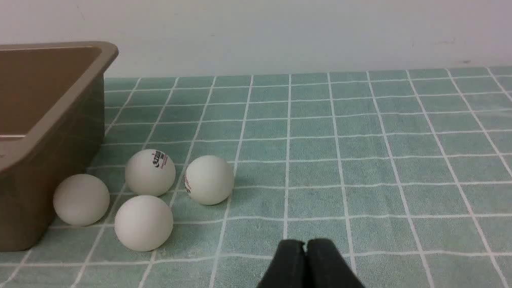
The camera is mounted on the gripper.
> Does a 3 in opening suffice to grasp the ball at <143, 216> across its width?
Yes.
